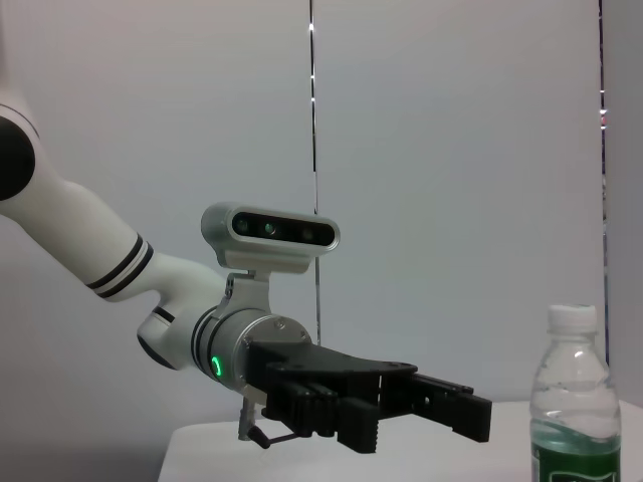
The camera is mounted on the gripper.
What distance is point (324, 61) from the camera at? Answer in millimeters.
~817 mm
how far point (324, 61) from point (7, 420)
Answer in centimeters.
~60.7 cm
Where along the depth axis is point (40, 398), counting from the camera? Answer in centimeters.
~76.2 cm
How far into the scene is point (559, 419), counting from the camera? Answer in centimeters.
~41.9 cm
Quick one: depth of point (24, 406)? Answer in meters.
~0.759 m
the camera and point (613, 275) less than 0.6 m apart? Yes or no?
no
